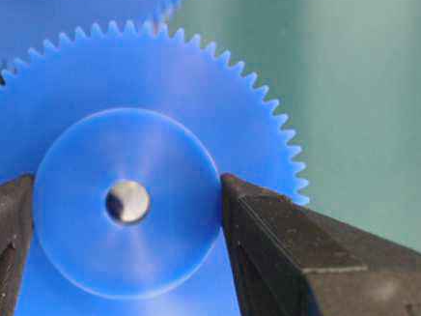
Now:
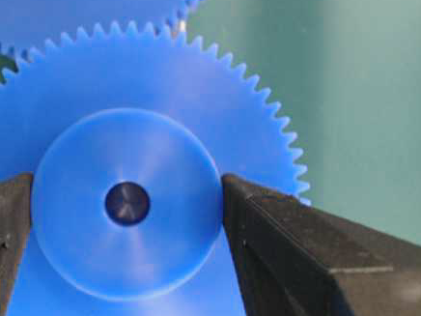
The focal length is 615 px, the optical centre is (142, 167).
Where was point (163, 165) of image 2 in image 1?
moved
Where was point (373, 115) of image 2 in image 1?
[347, 170]
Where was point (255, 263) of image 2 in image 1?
on the gripper
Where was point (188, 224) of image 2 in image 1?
moved
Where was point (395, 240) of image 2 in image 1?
on the gripper
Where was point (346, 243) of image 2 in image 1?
on the gripper
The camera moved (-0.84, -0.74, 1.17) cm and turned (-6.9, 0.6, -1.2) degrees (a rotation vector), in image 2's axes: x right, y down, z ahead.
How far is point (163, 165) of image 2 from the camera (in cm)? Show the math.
Same point in image 1: it moved, so can't triangulate
Depth ≈ 15.1 cm
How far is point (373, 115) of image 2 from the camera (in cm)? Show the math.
Same point in image 1: (347, 170)
Lens distortion: small
Without the rotation = (347, 170) rotated by (6.9, -0.6, 1.2) degrees = (342, 100)
Shift in x = 342 − 373 = -31 px
Pixels from centre = 342 − 142 = 200 px
Depth = (focal length × move right − pixels from centre × move ahead) / shift = (615 × (-0.84) − 200 × 1.17) / (-31) = (-516.6 − 234) / (-31) = -750.6 / (-31) = 24.2 cm
